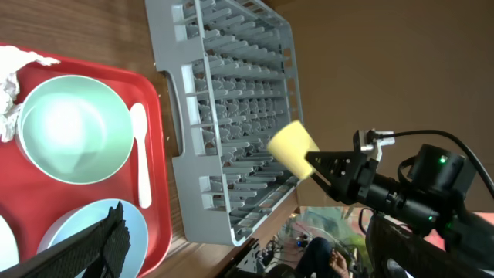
Input: Is the red serving tray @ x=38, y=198 less than 50 centimetres from the gripper's fingertips?
[A] No
[B] Yes
Output: B
Input: Which direction and how far sideways to align the fingertips with the white tissue?
[A] 21.8 centimetres right
[B] 21.8 centimetres left
Output: B
Input: How far forward of the tool tip is the white tissue, along the tool axis?
[A] 17.4 centimetres
[B] 36.1 centimetres
[C] 8.4 centimetres
Output: A
